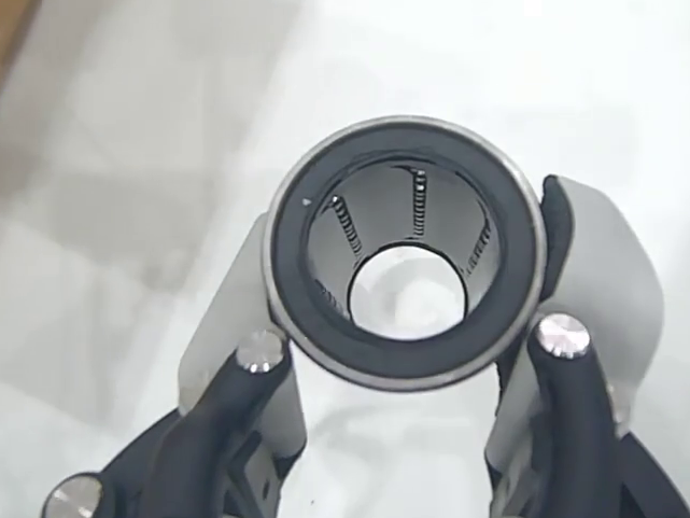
Guess how far the cylindrical bearing at <391, 182> is from the lens. ~0.106 m
Tell me the width of the cylindrical bearing at <391, 182> in the real world. ~0.050 m
